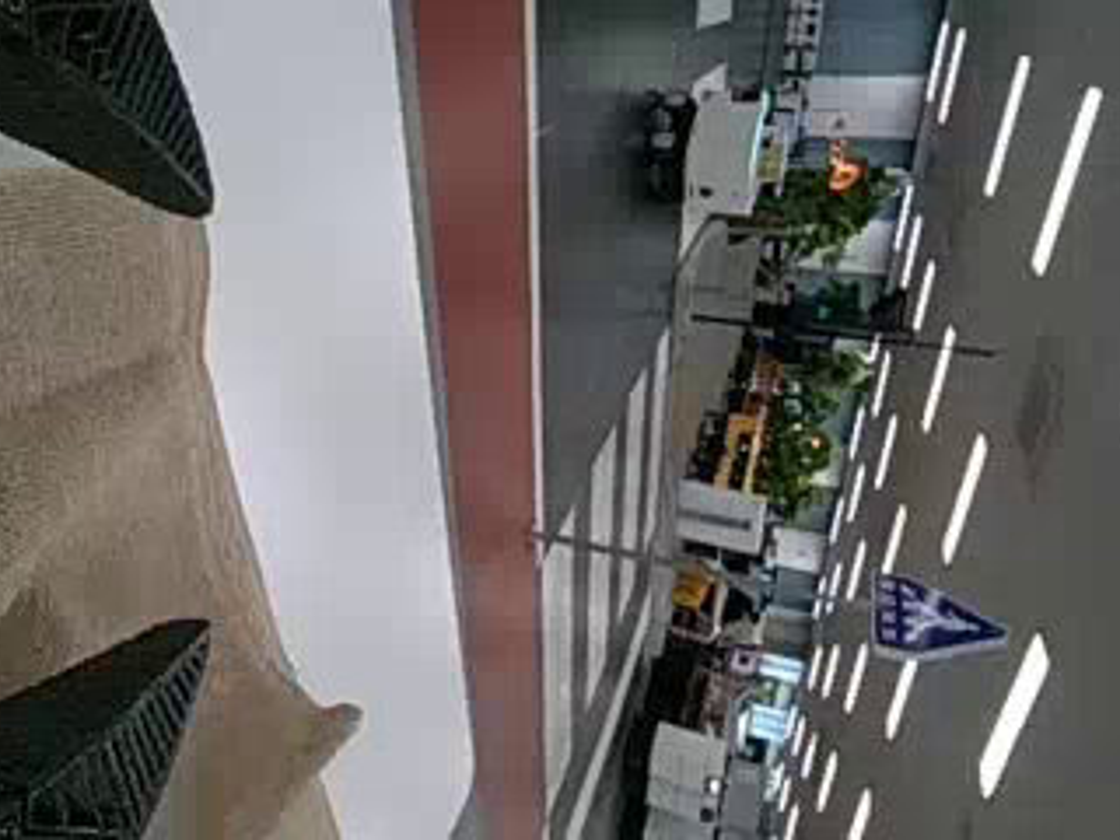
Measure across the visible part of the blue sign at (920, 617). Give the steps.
True span ≈ 42.9 cm
Edges: (873, 617), (985, 617)
Span in pixels = 985 - 873 = 112 px
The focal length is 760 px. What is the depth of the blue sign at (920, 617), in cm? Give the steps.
Distance from the camera = focal length · true span / span in pixels = 760 · 42.9 / 112 = 291.1 cm
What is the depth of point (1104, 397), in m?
4.093
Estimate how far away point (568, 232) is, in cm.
364.4
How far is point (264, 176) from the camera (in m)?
0.363
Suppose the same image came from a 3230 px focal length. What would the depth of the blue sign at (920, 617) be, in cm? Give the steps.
Distance from the camera = focal length · true span / span in pixels = 3230 · 42.9 / 112 = 1237.2 cm
